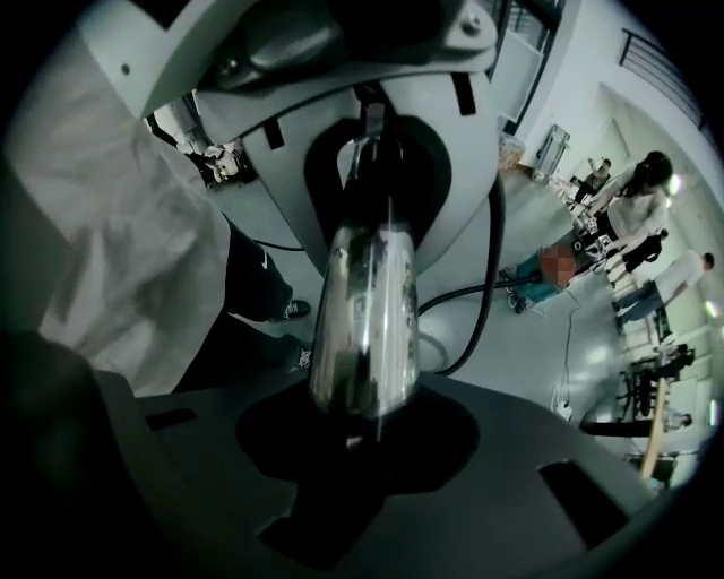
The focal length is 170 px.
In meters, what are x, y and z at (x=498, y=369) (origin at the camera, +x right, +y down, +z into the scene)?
(0.892, 0.543, 0.829)

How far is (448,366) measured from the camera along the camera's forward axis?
85.3 centimetres

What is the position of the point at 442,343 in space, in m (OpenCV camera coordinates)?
(0.505, 0.352, 0.910)

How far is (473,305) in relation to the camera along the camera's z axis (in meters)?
1.01

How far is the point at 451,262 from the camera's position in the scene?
3.780 feet

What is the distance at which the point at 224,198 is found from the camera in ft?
4.79

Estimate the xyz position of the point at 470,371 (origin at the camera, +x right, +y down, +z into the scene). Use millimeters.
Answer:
(667, 521, 834)

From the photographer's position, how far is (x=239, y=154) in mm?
1289

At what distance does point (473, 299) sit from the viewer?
1.03m

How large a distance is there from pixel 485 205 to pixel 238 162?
8.593ft

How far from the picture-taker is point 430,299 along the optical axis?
1033 millimetres

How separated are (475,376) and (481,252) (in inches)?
36.86

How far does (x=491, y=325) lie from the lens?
950 mm

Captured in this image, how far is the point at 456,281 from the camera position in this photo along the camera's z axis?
1090 mm

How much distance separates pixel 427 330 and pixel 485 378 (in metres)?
0.49
